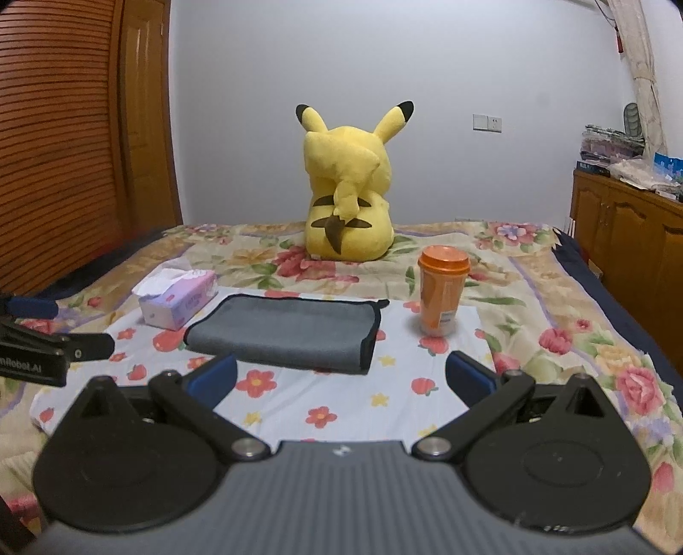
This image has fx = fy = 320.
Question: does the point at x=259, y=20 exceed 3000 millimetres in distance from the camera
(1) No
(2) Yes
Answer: 1

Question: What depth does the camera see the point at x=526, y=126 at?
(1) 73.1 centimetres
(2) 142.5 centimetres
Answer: 2

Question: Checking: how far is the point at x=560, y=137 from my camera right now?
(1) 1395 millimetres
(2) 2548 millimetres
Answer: 1

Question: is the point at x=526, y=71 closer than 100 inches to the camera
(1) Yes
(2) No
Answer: 1

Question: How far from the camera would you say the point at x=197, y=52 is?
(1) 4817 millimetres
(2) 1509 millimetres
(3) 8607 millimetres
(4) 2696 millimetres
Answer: 2

